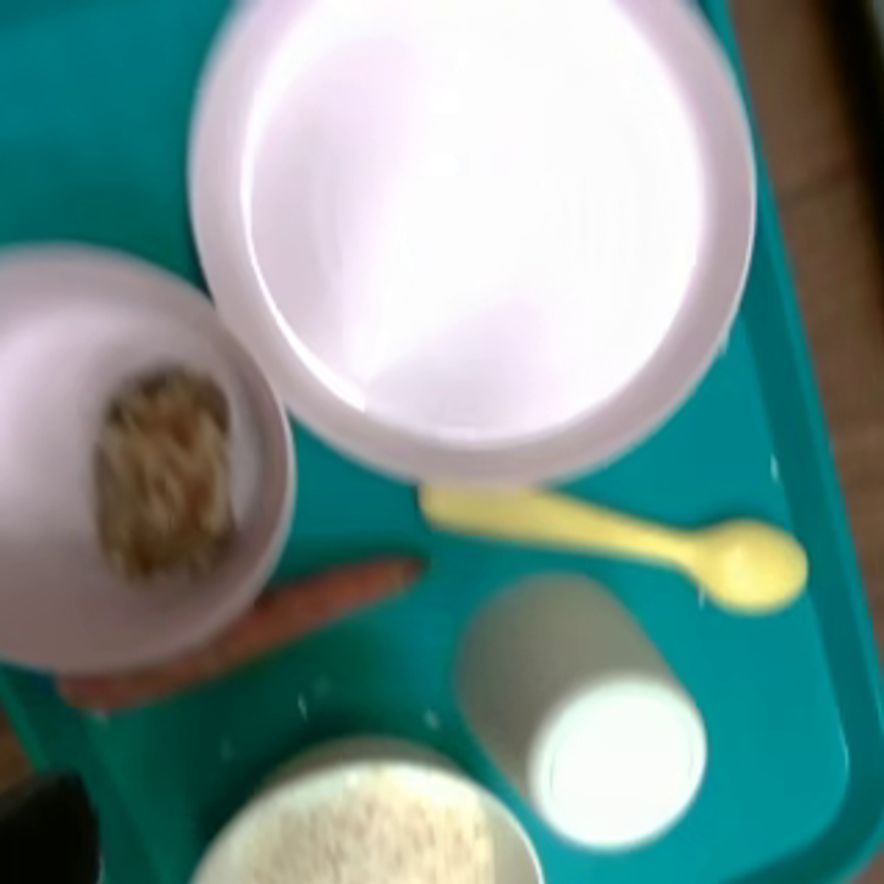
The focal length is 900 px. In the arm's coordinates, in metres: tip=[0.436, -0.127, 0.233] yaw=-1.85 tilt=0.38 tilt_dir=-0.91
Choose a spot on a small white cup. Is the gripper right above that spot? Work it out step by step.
Small white cup: pixel (584, 719)
Spot straight below the gripper: (368, 496)
Gap right in the picture ≈ 0.057 m
Gap up in the picture ≈ -0.056 m
Picture right, in the arm's axes = (cos(yaw), sin(yaw)) = (cos(-1.85), sin(-1.85)) = (-0.276, -0.961)
Picture up, in the arm's axes = (-sin(yaw), cos(yaw)) = (0.961, -0.276)
Move = gap right * picture right + gap up * picture up = 0.057 * (-0.276, -0.961) + (-0.056) * (0.961, -0.276) = (-0.070, -0.039) m
Target = tip + move = (0.436, -0.127) + (-0.070, -0.039) = (0.366, -0.166) m
Length of the move = sqrt((-0.070)^2 + (-0.039)^2) = 0.080 m
Lined up (within 0.02 m)? 0.080 >= 0.02, so no
